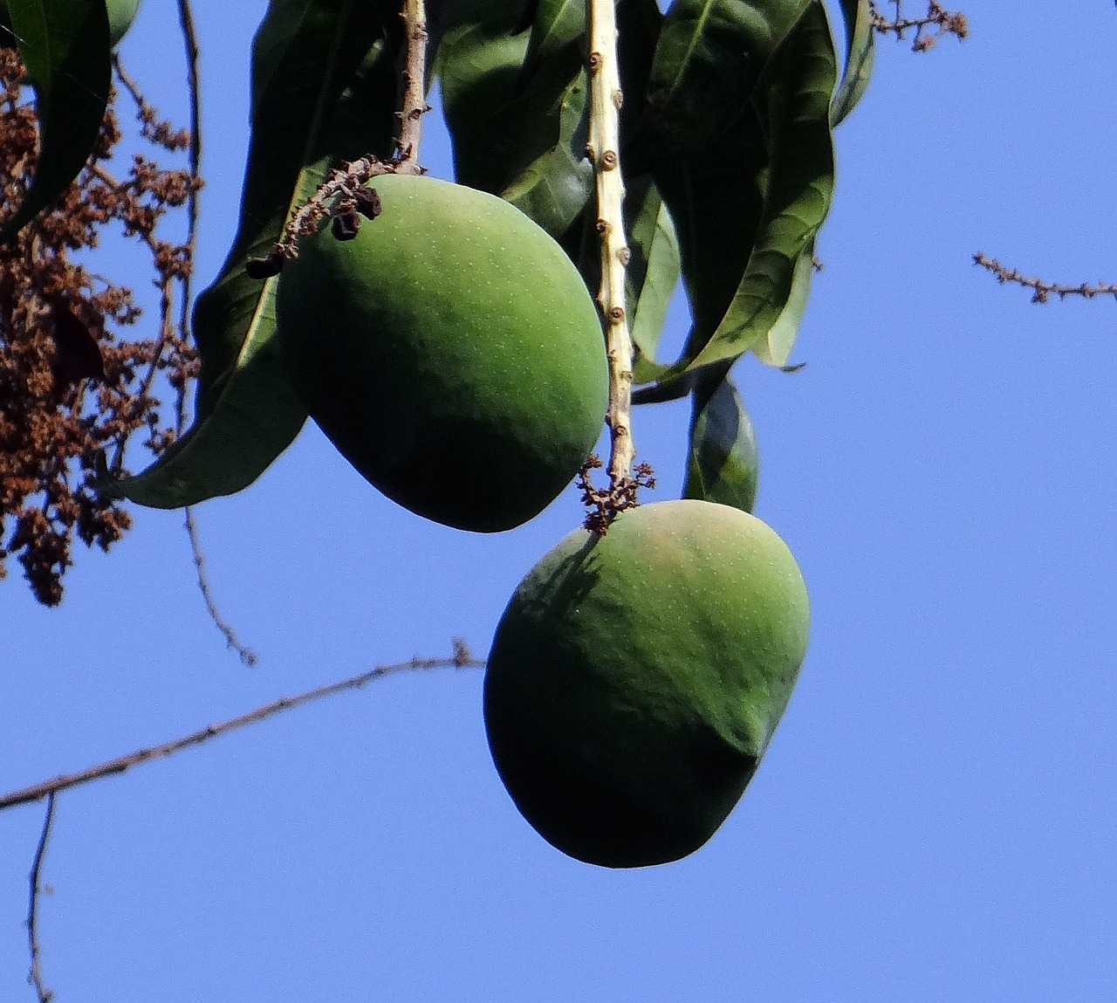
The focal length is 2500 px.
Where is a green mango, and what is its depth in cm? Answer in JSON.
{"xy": [645, 680], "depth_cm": 65.6}
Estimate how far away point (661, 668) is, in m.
0.66
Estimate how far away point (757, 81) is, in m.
0.86
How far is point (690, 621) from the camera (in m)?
0.67
